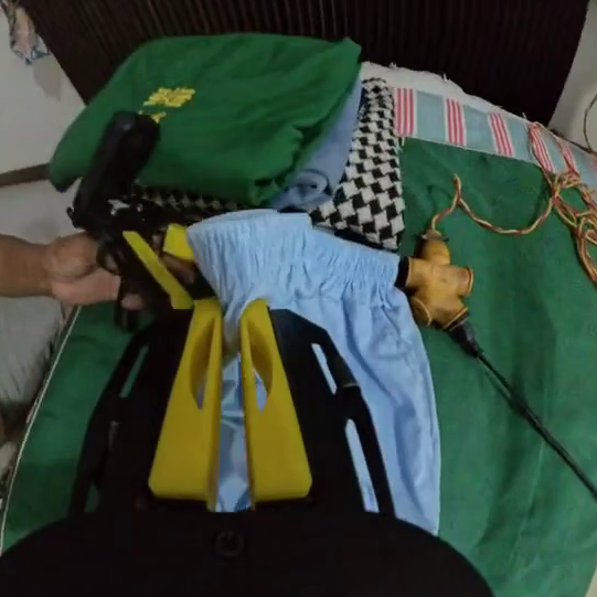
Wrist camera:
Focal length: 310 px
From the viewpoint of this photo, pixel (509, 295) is forty-two centimetres away.
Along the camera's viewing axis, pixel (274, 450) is seven centimetres out.
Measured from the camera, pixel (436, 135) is fifty-five centimetres away.
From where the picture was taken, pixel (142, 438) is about six centimetres away.
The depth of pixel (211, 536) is four centimetres.
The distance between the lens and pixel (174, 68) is thirty-six centimetres.
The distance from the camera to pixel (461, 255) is forty-five centimetres.
